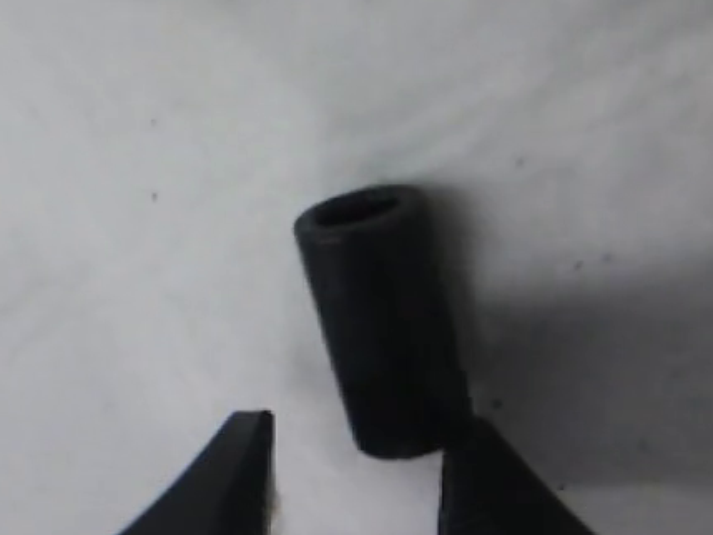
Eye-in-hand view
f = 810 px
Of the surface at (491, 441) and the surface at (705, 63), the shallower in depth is the surface at (705, 63).
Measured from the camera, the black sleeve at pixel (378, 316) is 106 mm away.
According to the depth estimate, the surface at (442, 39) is 100 mm from the camera.
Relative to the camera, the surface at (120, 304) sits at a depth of 154 mm.
